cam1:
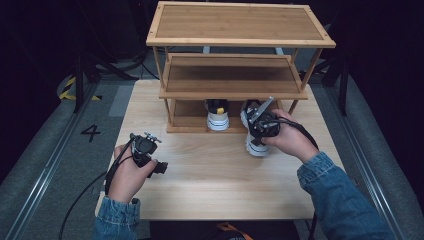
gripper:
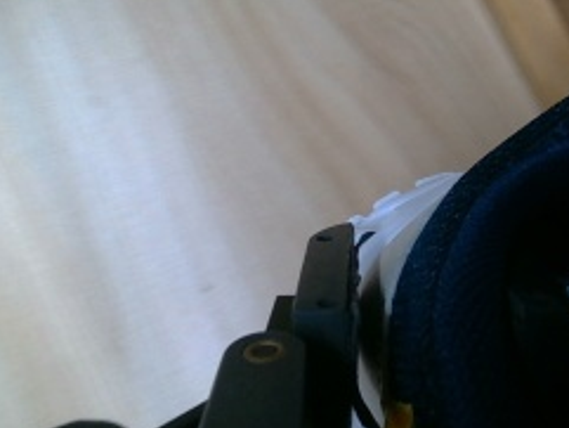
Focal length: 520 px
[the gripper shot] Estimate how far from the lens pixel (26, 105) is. About 8.3 inches from the camera.
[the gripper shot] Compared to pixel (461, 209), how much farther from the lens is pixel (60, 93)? About 5.5 inches.
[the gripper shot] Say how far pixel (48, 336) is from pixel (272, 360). Somewhere around 6.2 inches.
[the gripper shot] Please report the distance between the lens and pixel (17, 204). Depth: 8.2 inches.
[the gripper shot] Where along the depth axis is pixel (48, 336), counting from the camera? Its depth is about 7.9 inches.
